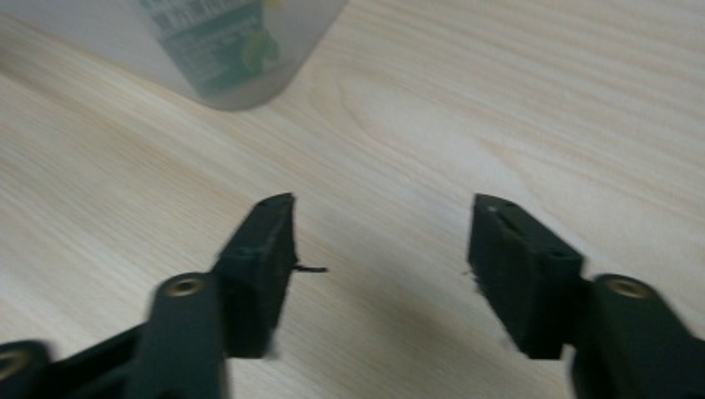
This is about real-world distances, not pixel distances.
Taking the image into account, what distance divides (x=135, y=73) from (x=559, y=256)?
20.0 cm

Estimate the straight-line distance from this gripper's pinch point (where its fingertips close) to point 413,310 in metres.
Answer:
0.041

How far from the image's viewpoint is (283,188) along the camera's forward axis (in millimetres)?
152

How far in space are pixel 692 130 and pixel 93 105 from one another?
0.269m

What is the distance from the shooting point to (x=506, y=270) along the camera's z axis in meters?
0.081

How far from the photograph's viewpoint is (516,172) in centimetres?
14.7

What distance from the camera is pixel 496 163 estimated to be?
0.490 feet

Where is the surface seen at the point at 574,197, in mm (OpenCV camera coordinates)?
(88, -1, 142)

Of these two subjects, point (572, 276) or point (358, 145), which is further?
point (358, 145)

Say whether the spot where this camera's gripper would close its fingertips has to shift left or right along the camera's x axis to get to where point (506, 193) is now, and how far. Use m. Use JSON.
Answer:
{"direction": "right", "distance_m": 0.053}

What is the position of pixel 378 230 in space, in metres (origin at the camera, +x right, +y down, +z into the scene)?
(0.010, 0.012, 0.143)

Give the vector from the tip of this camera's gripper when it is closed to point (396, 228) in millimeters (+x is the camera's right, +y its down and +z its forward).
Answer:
(9, 5, 30)

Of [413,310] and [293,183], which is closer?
[413,310]

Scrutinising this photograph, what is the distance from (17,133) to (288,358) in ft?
0.555

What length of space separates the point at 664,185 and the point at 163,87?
0.732ft

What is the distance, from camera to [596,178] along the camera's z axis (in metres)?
0.144

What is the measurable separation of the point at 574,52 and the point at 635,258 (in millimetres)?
96

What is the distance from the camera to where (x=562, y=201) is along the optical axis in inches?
5.58

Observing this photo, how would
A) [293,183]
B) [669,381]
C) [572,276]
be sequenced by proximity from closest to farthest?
[669,381] → [572,276] → [293,183]

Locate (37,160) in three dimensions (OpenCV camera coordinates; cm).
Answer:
(-14.6, -1.8, 16.6)

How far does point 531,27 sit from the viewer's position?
17.4 cm

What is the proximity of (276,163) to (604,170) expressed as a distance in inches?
5.31

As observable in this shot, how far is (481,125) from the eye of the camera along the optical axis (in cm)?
15.6

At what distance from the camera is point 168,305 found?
61 mm

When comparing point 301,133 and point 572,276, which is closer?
point 572,276

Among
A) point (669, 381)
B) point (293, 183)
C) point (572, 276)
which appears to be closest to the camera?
point (669, 381)

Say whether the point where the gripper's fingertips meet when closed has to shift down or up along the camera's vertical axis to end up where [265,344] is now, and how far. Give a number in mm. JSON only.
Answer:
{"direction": "down", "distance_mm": 23}
